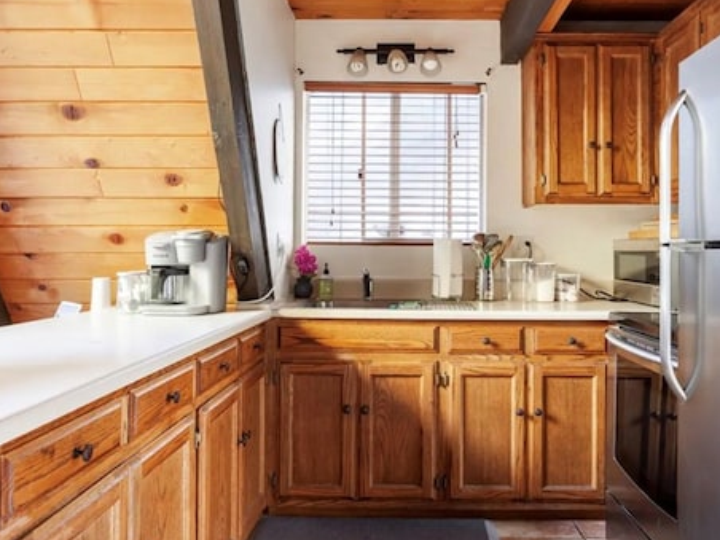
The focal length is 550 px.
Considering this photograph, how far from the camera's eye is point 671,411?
151 cm

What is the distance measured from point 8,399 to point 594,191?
254 cm

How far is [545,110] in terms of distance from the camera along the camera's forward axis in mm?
2699

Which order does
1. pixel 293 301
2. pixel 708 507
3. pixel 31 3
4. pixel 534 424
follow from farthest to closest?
1. pixel 293 301
2. pixel 534 424
3. pixel 31 3
4. pixel 708 507

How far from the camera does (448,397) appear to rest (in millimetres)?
2326

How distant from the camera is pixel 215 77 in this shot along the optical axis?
193cm

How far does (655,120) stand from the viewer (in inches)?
103

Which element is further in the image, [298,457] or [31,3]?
[298,457]

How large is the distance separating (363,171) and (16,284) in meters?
1.75

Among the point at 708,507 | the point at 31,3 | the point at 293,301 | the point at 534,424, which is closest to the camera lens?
the point at 708,507

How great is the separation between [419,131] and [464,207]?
1.65ft

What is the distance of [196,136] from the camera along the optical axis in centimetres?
214

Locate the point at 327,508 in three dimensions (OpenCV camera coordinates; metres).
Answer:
(-0.13, 1.01, 2.36)

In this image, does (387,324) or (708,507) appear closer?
(708,507)

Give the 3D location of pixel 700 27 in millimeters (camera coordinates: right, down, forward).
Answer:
(1487, -1058, 2276)

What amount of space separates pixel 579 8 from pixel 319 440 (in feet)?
8.00

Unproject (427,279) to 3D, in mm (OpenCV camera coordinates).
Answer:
(380, 52, 3016)

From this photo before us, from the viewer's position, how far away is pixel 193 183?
225 cm

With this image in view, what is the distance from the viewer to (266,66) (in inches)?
95.5

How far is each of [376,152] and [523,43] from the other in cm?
95

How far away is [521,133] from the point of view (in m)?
2.96

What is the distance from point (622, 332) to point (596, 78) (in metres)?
1.40

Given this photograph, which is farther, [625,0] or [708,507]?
[625,0]
